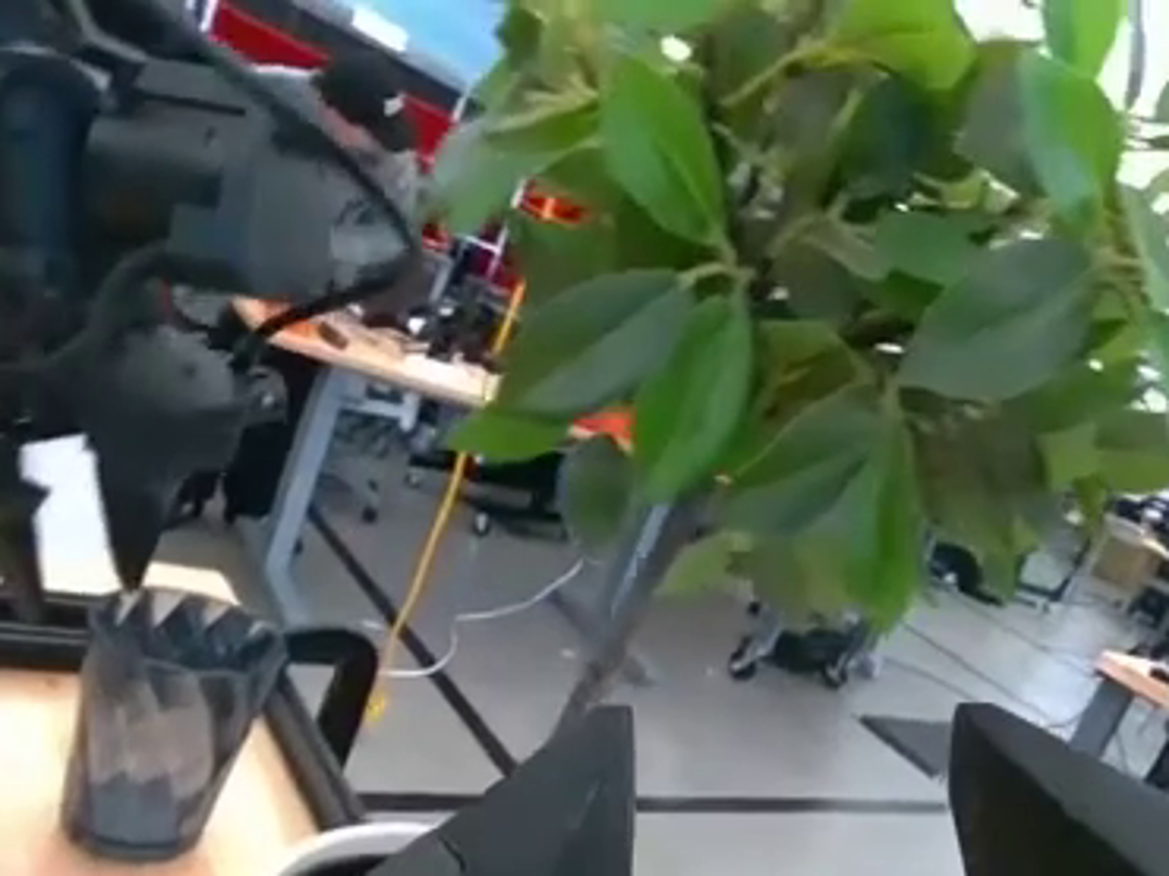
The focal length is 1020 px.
[request] Could you estimate how far the plant pot at pixel 341,849 is from the camera?
[reply] ~34.0 cm
[request] What's the physical length of the dark tumbler cup at pixel 187,660?
[reply] ~13.1 cm
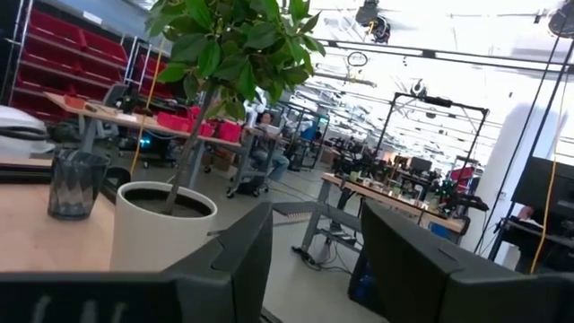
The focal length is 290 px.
[request] Could you estimate how far the dark tumbler cup is from the camera?
[reply] ~49.4 cm
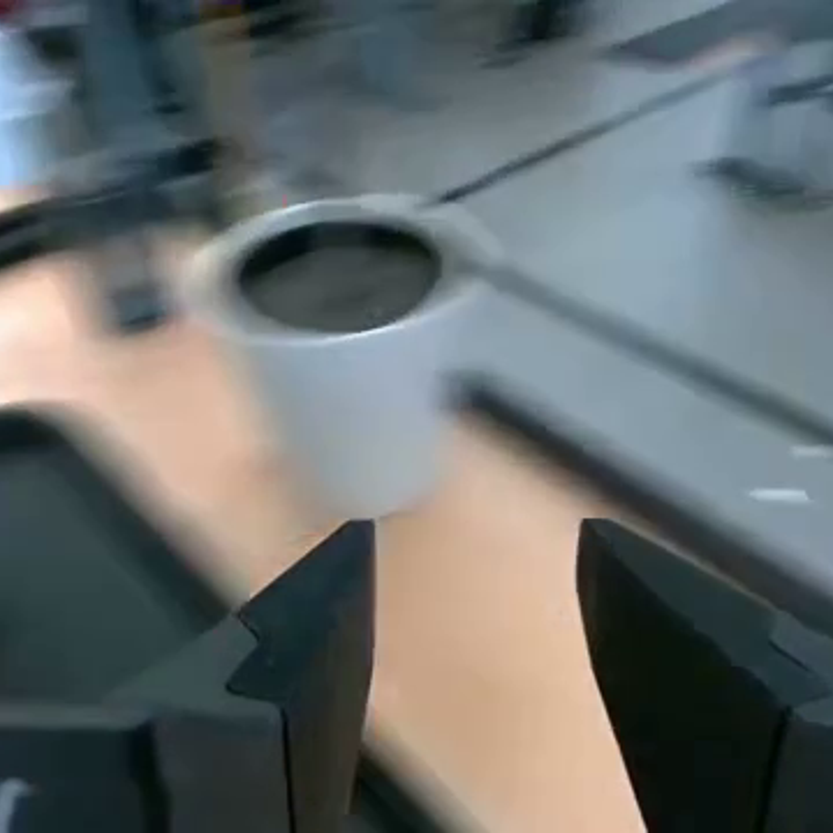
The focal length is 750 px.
[request] Could you estimate how far the white pot at pixel 348,385 is from the camera?
[reply] ~32.7 cm
